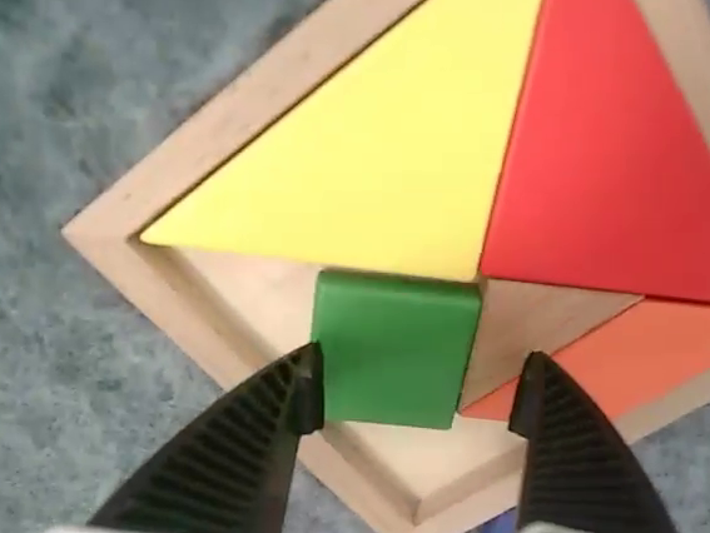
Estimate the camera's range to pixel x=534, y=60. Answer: 10.3 centimetres.
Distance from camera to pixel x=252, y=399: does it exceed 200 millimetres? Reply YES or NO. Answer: NO.
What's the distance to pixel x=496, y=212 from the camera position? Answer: 11.4 centimetres.
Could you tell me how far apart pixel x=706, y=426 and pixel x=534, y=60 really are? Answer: 11.0 centimetres.
